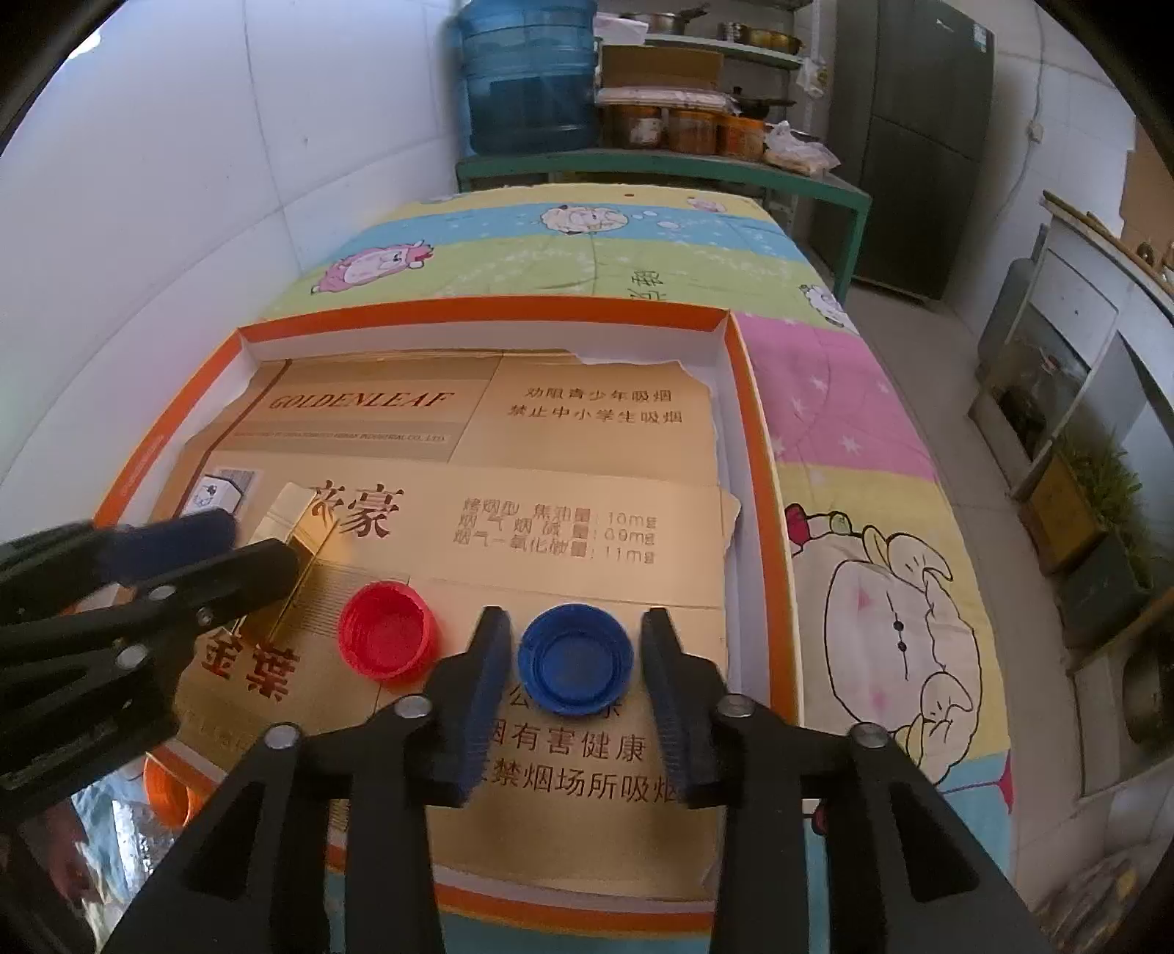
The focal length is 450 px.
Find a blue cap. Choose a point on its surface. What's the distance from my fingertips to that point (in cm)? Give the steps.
Where the fingertips would meet: at (582, 627), depth ≈ 12.9 cm
Blue cap: at (577, 659), depth ≈ 11.7 cm
Ahead = object depth − fingertip depth = 11.7 − 12.9 = -1.2 cm
Right of the fingertips ≈ -0.2 cm
Down from the fingertips ≈ 0.6 cm
Straight-line distance = √(ahead² + right² + down²) = √((-1.2)² + (-0.2)² + 0.6²) = 1.4 cm
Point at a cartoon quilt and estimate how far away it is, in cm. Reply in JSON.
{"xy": [866, 412], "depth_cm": 19.7}
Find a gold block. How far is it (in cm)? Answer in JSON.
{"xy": [294, 525], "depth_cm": 13.4}
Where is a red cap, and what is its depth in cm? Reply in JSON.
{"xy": [387, 637], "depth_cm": 12.5}
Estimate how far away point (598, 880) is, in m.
0.09
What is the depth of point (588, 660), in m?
0.12
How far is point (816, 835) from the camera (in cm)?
9.0
